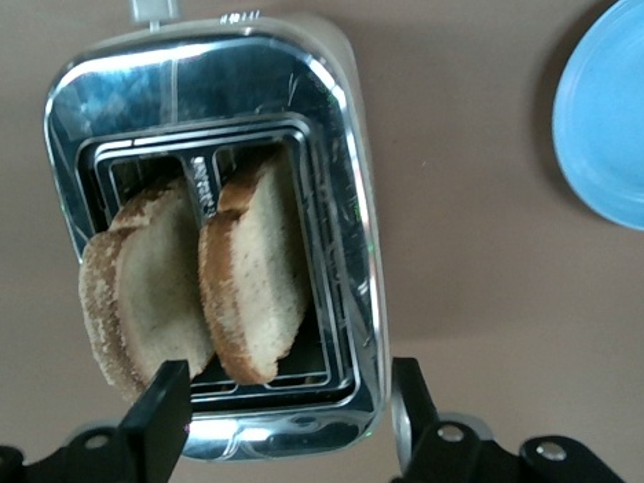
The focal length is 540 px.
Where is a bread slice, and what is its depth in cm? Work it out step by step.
Position in the image: (255, 282)
Edges: (236, 173), (270, 379)
Size in pixels = √((270 - 236)² + (379 - 173)²) = 209 px
Actual size ≈ 10.1 cm
Distance from the camera = focal length × actual size / size in pixels = 540 × 10.1 / 209 = 26.1 cm
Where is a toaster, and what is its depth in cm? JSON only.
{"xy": [169, 99], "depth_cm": 24.1}
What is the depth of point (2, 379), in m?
0.529
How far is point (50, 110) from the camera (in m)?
0.248
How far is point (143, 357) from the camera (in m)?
0.244
